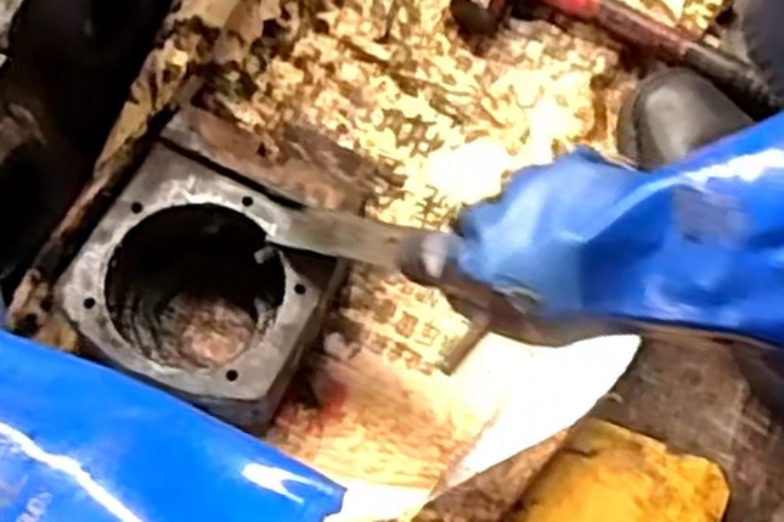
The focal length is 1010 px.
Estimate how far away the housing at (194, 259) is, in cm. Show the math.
Endpoints: (93, 227), (317, 339)
True size: about 17.7 cm
Apparent size = sqrt((317 - 93)^2 + (339 - 227)^2) = 250 px
Depth = focal length * true size / apparent size = 1010 * 17.7 / 250 = 71.5 cm
